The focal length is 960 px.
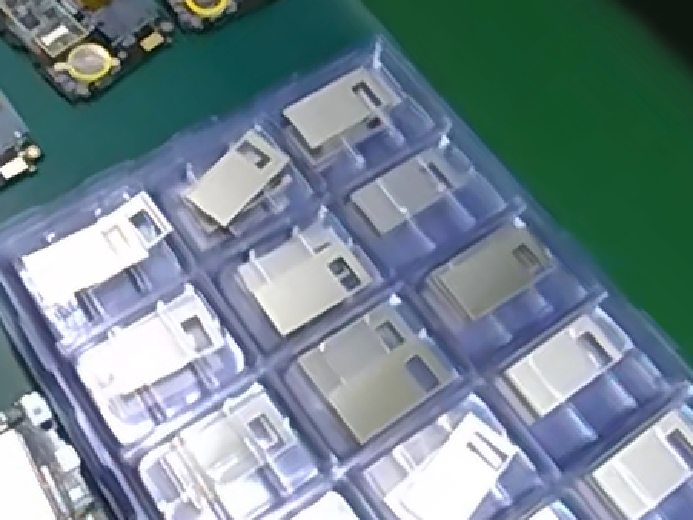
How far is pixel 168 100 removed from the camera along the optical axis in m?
0.450

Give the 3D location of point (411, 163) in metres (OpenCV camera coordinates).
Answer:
(0.027, -0.041, 0.414)

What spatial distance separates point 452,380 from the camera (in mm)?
368

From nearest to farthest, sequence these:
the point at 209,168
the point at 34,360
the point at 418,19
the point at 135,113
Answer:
1. the point at 34,360
2. the point at 209,168
3. the point at 135,113
4. the point at 418,19

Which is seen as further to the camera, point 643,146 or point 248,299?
point 643,146

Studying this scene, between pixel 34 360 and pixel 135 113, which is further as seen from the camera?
pixel 135 113

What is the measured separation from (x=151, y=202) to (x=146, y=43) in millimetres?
113

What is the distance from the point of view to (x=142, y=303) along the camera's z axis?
1.207 feet

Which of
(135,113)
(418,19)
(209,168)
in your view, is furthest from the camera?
(418,19)

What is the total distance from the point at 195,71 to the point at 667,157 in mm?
387

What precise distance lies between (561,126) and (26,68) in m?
0.380

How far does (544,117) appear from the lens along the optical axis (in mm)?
681

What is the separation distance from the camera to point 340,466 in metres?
0.347

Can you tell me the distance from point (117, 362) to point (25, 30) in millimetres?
192

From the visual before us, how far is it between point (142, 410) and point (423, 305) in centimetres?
11.6

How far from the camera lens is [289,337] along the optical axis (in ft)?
1.202

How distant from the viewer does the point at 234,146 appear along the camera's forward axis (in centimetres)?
40.2

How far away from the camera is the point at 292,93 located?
417mm

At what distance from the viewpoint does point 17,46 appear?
451mm

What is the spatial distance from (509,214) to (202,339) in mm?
135

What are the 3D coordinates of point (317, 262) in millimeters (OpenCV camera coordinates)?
(-12, 1, 382)

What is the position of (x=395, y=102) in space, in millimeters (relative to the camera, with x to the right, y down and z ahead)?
(21, -70, 427)

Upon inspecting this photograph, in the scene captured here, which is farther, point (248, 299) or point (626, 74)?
point (626, 74)
